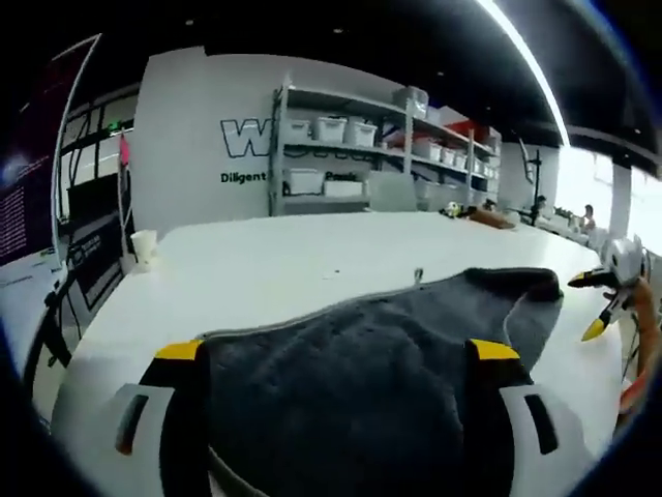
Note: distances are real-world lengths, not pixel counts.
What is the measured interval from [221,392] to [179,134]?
267.9cm

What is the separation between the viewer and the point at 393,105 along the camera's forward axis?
8.471ft

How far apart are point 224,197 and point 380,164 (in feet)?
7.04

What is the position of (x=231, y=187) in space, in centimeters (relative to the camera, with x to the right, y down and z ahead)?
(-120.5, -69.4, 226.8)

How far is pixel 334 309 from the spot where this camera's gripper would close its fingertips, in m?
0.17

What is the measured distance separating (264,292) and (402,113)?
272.0 centimetres

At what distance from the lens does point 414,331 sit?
0.25 meters

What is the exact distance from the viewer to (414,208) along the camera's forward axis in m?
2.02

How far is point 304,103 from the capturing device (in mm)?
2097

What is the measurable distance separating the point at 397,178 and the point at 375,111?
1100mm

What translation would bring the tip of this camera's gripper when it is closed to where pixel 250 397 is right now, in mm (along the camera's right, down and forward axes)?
(-72, 81, 26)

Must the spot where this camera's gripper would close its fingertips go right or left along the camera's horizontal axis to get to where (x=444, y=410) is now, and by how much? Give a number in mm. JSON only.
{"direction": "right", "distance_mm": 88}

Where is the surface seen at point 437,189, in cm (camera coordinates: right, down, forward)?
(150.1, -85.6, 291.7)

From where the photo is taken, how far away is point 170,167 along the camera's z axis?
5.913ft

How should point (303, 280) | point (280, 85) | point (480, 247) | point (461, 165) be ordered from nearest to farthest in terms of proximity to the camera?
1. point (303, 280)
2. point (480, 247)
3. point (280, 85)
4. point (461, 165)

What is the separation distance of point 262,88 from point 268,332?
9.191 feet

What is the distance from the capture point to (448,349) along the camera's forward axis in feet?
0.70

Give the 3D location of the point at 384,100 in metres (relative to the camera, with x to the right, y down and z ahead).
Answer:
(0.735, -2.209, 2.705)

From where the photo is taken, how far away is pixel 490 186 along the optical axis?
3665mm

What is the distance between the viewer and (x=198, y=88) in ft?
5.38

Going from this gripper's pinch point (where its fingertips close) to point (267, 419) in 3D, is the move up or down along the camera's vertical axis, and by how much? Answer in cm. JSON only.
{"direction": "down", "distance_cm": 9.0}

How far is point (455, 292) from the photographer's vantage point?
350 millimetres

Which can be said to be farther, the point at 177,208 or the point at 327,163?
the point at 327,163

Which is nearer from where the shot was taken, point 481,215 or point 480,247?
point 480,247

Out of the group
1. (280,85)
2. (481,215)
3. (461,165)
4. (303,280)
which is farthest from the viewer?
(461,165)

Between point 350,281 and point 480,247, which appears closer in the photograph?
point 350,281

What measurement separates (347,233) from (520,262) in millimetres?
597
